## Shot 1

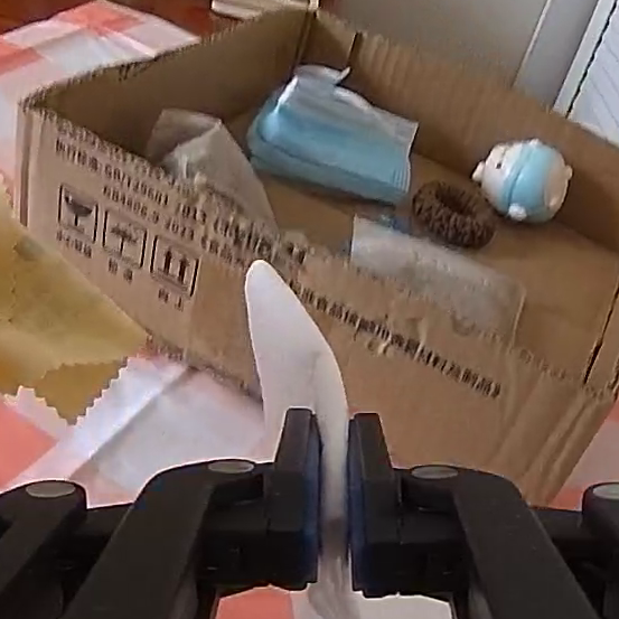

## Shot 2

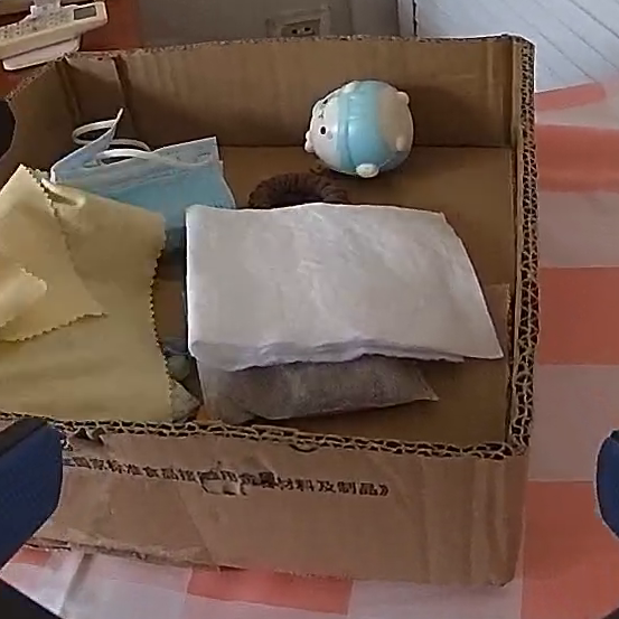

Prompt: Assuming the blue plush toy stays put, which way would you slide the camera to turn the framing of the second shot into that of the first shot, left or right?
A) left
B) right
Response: A) left

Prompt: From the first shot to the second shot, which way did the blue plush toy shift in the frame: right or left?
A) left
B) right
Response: A) left

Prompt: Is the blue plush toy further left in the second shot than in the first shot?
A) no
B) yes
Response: B) yes

